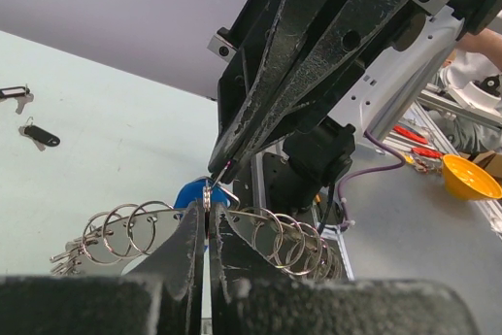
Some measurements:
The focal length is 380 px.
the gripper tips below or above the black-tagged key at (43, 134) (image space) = below
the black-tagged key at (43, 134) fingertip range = 42.3 cm
